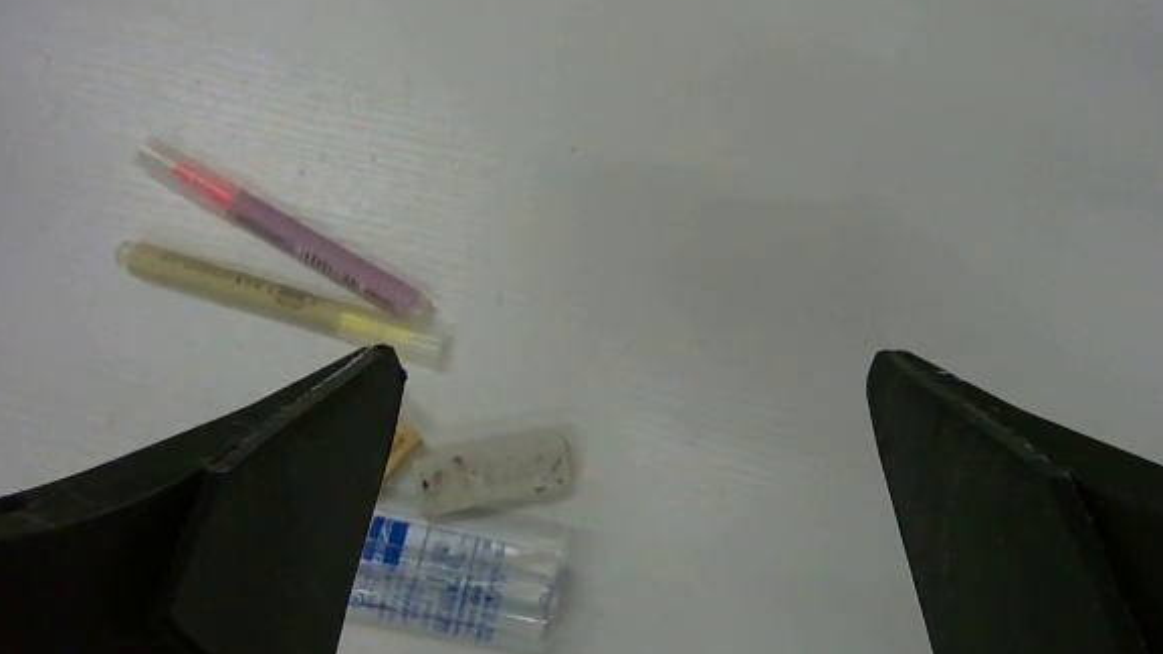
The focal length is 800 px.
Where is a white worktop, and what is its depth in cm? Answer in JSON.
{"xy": [800, 37], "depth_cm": 34.9}
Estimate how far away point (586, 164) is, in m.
0.319
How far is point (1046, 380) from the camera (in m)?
0.331
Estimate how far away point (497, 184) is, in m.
0.311
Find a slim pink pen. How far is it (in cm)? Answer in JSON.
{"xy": [293, 237], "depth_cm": 29.0}
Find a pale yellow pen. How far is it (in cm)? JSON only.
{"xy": [273, 303], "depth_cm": 28.4}
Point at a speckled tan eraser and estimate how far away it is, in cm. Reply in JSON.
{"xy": [495, 471], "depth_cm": 27.9}
